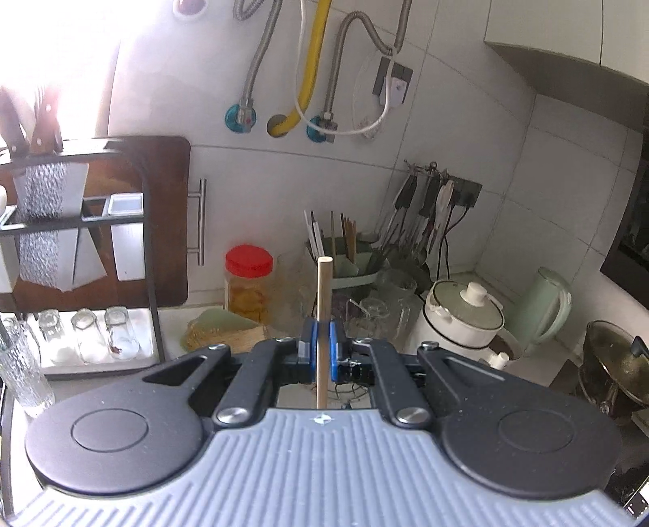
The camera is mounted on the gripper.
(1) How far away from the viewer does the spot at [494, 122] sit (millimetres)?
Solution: ~797 millimetres
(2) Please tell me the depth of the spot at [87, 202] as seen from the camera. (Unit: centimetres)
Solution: ~31.3 centimetres
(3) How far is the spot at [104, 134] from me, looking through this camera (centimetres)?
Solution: ~37.5 centimetres
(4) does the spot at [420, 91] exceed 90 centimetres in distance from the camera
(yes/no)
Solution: No
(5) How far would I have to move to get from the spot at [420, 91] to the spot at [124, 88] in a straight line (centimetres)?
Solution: ~62.2 centimetres
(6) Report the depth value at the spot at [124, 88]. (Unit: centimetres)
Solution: ~35.4 centimetres
